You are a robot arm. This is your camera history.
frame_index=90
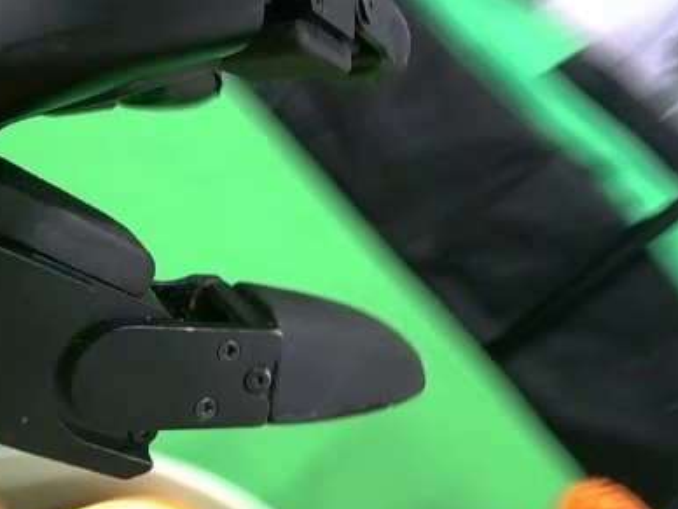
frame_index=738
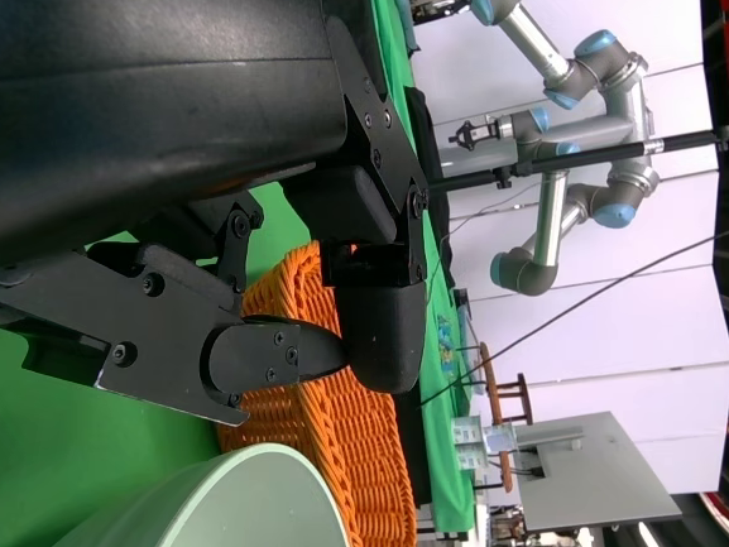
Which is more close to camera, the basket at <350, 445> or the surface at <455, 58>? The basket at <350, 445> is nearer.
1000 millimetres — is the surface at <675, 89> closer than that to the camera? nope
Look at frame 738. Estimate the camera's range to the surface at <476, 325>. About 2064 millimetres from the camera.
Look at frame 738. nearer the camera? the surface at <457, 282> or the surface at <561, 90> The surface at <561, 90>, it seems.
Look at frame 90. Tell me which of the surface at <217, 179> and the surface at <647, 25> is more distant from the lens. I think the surface at <647, 25>.
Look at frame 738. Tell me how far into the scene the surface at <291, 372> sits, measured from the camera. 141 millimetres from the camera.
